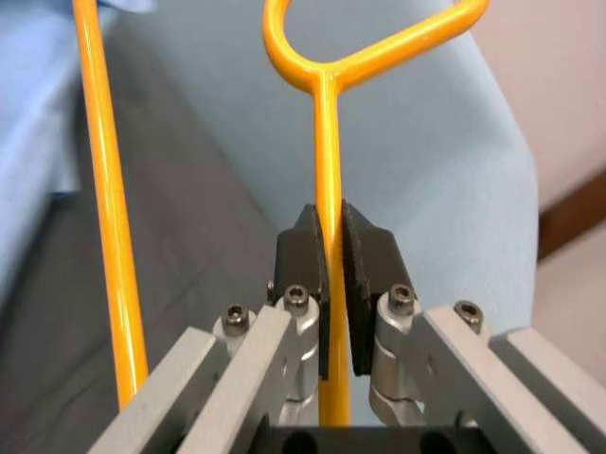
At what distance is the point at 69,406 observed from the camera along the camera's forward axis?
0.22m

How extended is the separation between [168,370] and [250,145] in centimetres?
50.3

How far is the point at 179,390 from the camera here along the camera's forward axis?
0.06 metres

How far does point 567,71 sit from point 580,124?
7.2cm

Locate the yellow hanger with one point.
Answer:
(327,142)

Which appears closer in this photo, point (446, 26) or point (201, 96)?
point (446, 26)

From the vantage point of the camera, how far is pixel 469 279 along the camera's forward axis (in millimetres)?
321

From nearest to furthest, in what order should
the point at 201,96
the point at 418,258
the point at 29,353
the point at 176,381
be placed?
the point at 176,381 → the point at 29,353 → the point at 418,258 → the point at 201,96

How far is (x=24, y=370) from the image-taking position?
0.21m

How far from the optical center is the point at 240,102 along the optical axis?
0.53 meters

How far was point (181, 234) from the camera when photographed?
372mm

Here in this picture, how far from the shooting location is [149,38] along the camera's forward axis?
547 mm

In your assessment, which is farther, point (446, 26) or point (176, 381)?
point (446, 26)

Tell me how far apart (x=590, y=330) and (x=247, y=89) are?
77.0 cm

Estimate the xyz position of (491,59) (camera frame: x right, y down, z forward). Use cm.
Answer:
(33.3, -22.0, 52.5)

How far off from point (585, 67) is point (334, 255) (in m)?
0.61

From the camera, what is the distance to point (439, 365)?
2.68 inches

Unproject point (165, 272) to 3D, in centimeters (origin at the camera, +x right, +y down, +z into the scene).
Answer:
(-14.2, 3.5, 32.5)
